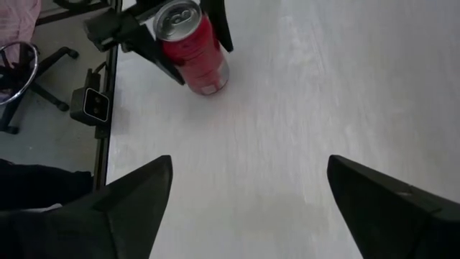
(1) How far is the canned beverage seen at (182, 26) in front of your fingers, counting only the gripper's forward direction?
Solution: Around 17.0cm to go.
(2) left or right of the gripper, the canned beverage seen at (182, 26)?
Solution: My answer: left.
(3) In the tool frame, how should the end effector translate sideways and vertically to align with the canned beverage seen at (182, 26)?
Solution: Move 5.9cm left and 7.1cm up.
